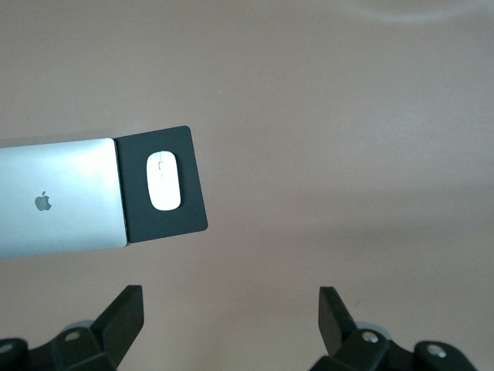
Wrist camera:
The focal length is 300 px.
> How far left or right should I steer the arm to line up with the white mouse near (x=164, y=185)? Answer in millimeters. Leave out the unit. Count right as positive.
-155
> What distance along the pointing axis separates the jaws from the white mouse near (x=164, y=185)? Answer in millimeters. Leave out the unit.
416
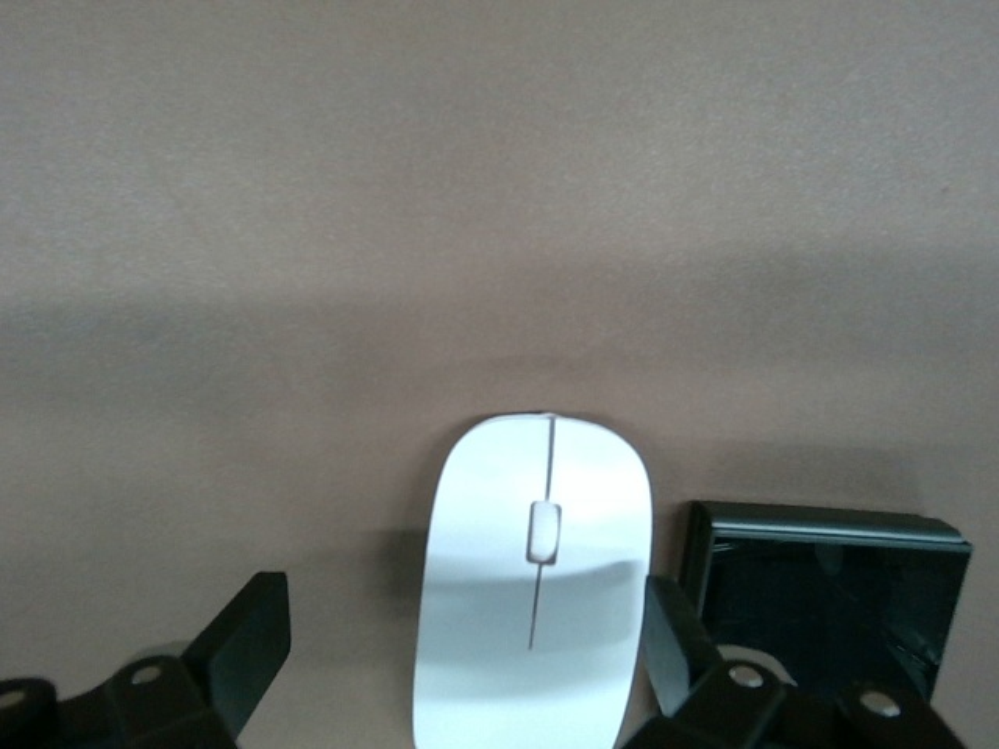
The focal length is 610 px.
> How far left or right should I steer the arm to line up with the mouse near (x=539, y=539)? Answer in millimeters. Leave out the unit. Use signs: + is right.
+19
